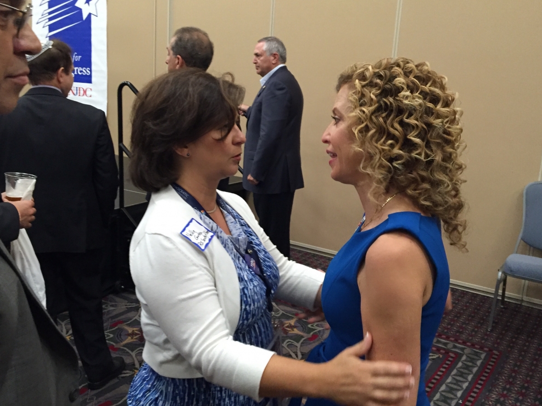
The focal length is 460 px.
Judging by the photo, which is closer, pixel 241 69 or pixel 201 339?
pixel 201 339

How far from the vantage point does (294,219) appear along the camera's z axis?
515 cm

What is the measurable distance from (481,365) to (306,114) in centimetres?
290

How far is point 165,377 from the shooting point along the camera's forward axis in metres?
1.26

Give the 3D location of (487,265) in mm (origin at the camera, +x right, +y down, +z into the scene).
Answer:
(1936, 561, 4148)

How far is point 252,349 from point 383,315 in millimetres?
307

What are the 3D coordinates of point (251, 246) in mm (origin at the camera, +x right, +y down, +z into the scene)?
(-58, 132, 1395)

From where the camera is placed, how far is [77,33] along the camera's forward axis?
634 cm

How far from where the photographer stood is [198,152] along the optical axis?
1317mm

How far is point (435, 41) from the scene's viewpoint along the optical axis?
4121 mm

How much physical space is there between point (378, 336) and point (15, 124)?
2.17 m

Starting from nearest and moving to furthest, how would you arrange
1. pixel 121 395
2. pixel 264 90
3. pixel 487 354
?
pixel 121 395
pixel 487 354
pixel 264 90

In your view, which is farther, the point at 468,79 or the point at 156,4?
the point at 156,4

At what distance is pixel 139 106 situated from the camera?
51.1 inches

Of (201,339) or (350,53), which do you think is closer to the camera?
(201,339)

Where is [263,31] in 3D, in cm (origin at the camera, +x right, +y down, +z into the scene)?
(-8, -185, 500)

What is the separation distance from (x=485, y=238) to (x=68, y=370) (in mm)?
3885

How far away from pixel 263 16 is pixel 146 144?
4.10 meters

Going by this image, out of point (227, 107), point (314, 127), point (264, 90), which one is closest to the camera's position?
point (227, 107)

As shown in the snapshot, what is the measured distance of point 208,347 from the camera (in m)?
1.05

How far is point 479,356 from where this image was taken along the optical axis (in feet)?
10.1

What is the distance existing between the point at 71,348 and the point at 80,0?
6.41 metres

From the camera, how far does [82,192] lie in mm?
2502
